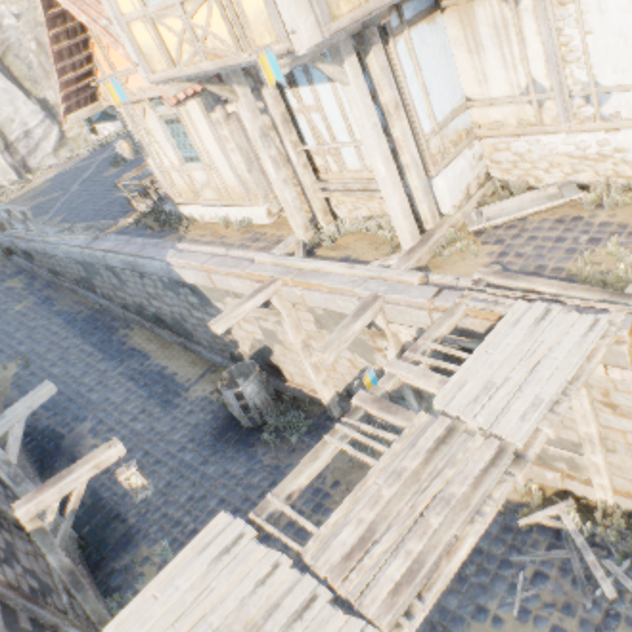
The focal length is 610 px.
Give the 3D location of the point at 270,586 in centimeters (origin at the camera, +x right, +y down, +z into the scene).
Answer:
(-38, 244, 605)

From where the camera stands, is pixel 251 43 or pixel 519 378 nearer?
pixel 519 378

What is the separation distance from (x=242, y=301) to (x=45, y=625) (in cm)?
540

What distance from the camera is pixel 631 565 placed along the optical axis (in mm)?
8322

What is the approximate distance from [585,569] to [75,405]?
12578 mm

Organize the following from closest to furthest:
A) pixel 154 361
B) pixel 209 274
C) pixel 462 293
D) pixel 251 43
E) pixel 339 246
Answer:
pixel 251 43
pixel 462 293
pixel 339 246
pixel 209 274
pixel 154 361

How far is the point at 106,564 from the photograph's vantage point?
1247 centimetres

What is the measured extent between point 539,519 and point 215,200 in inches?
399

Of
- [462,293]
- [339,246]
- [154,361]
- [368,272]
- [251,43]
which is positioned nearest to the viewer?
[251,43]

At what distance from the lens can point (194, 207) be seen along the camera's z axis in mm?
15858

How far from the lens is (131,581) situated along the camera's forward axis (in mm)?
11877

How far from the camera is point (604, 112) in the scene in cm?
898

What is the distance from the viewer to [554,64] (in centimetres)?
897

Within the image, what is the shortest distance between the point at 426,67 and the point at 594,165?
3221mm

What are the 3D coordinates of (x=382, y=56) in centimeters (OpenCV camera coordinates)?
(101, -396, 885)

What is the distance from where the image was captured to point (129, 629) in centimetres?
639

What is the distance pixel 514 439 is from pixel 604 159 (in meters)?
5.55

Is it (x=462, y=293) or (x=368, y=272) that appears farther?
(x=368, y=272)

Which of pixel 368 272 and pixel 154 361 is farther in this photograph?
pixel 154 361

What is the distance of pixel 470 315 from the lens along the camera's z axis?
27.7ft

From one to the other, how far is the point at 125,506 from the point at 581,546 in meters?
8.95

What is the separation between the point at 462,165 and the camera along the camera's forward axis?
10.4 m

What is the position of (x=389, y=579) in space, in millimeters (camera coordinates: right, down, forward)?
(674, 2257, 5632)
